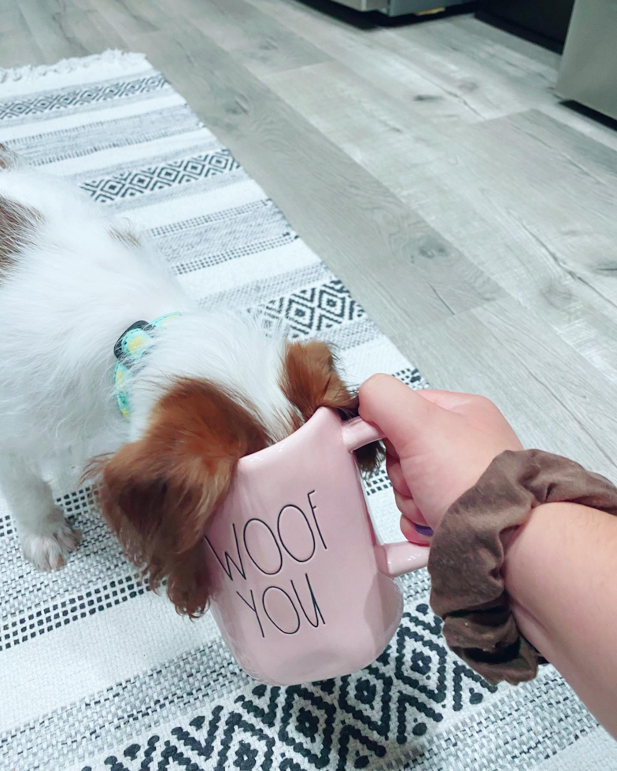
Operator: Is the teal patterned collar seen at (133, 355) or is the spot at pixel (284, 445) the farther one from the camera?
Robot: The teal patterned collar seen at (133, 355).
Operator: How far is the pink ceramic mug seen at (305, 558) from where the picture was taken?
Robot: 418 millimetres.
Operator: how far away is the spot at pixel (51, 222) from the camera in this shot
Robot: 579 millimetres.
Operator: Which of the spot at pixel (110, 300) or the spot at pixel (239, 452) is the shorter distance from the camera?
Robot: The spot at pixel (239, 452).
